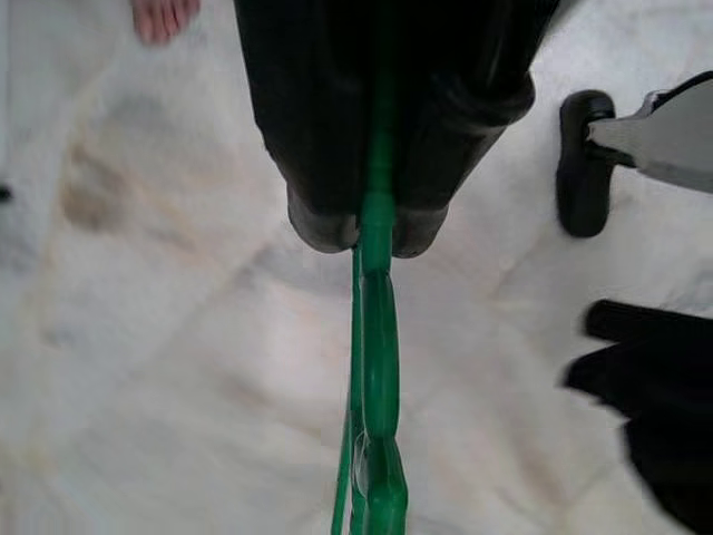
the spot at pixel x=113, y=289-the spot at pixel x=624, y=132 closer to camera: the spot at pixel x=624, y=132
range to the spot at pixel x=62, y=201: 605 millimeters
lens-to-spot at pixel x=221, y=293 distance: 612 millimeters
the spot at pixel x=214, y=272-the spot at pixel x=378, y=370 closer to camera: the spot at pixel x=378, y=370
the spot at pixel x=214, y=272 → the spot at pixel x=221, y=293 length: 30 millimeters
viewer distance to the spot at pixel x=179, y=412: 625 millimeters
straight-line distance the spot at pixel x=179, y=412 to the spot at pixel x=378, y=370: 635 millimeters
